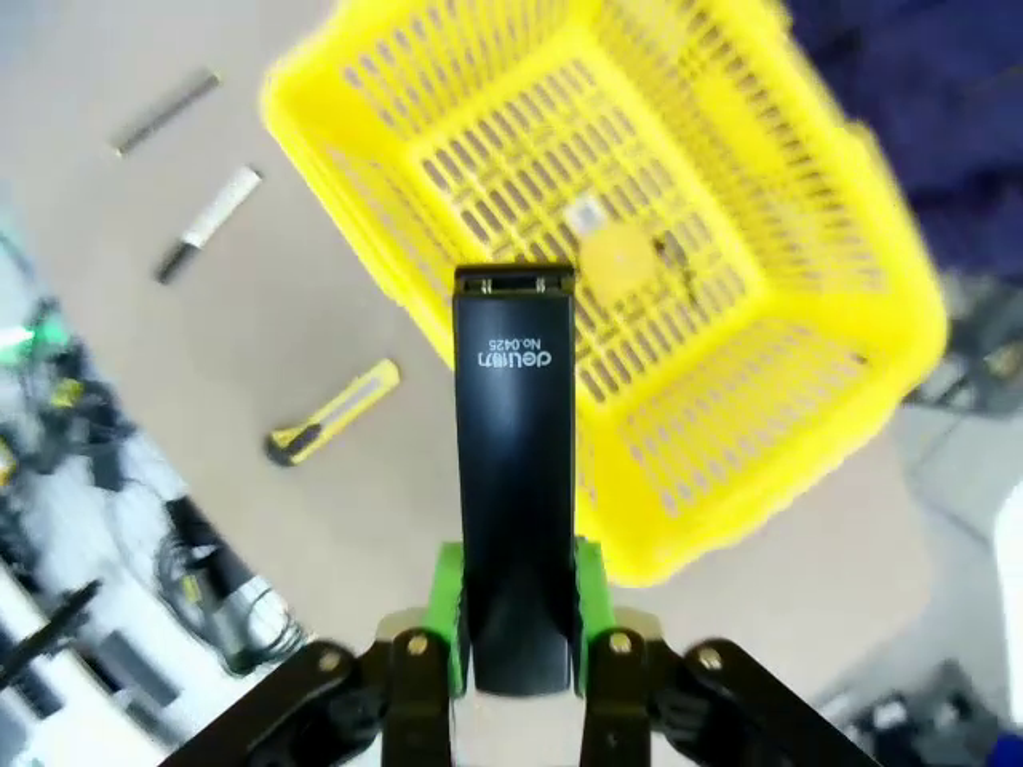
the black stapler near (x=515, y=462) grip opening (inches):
0.9
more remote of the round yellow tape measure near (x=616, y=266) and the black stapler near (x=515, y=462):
round yellow tape measure
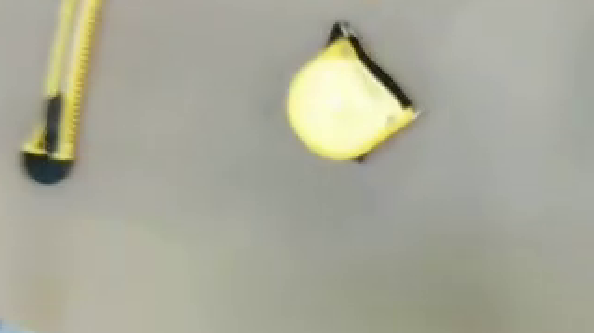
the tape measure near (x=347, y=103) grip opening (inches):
2.3
